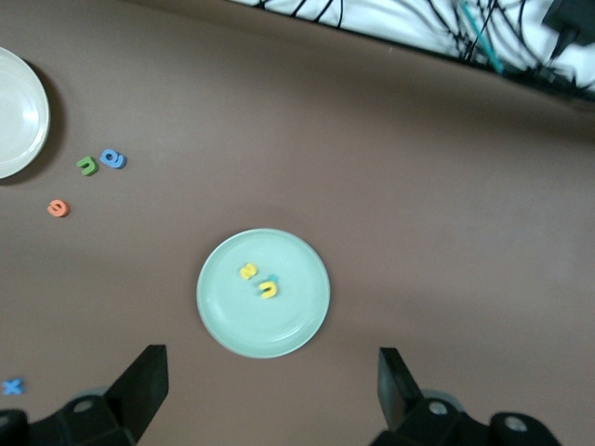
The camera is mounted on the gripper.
**distance camera the green plate at column 284, row 327
Report lengths in millimeters. Leave out the unit.**
565

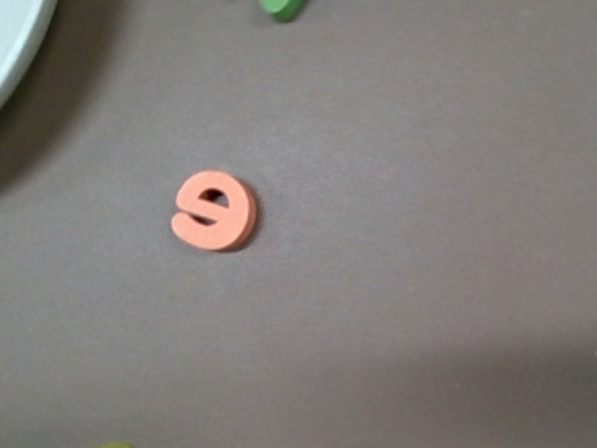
**distance camera the orange round letter at column 215, row 210
Report lengths in millimeters. Leave out the unit.**
212

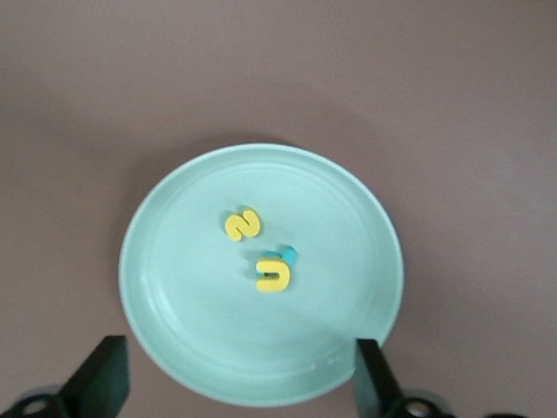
**distance camera the surface at column 473, row 89
Report lengths in millimeters. Leave out the unit.**
311

